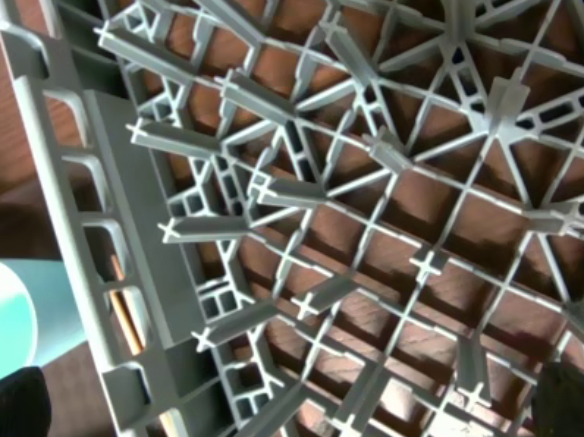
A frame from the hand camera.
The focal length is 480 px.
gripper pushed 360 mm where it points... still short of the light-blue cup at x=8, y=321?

nope

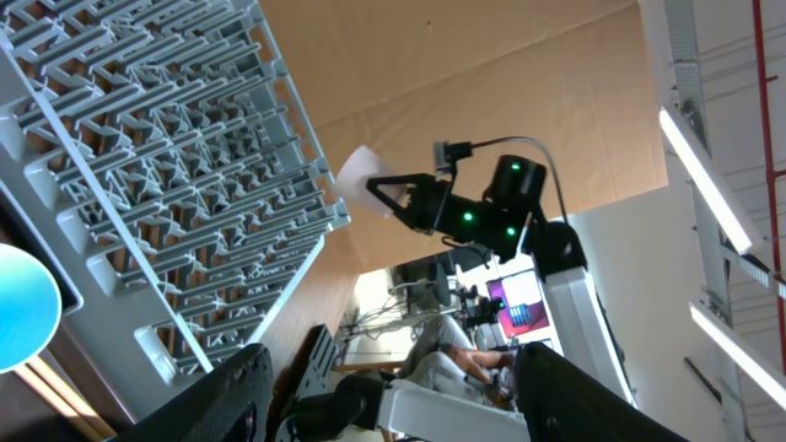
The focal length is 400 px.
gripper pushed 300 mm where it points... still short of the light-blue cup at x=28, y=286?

nope

